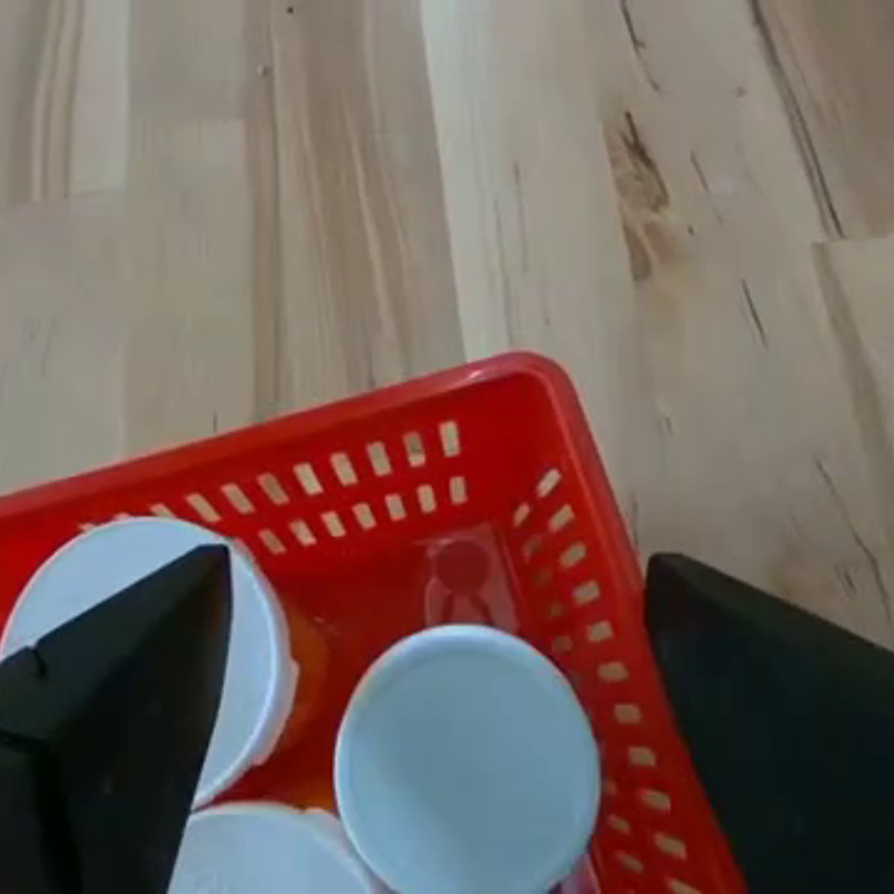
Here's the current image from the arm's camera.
(1) In the eye-in-hand camera, how far vertically is the white cap at 463,753 from the gripper's approach line, in centimetres? A rough figure will do.
Solution: About 2cm down.
(2) Tell me the end-effector-frame translation to the red basket at 453,455. (in centimetres) A rough figure will do.
Solution: Go 0cm to the right, 0cm up and 5cm forward.
(3) Give the depth of the white cap at 463,753 relative to the camera. (in centimetres) A rough figure will do.
Solution: That's 11cm.
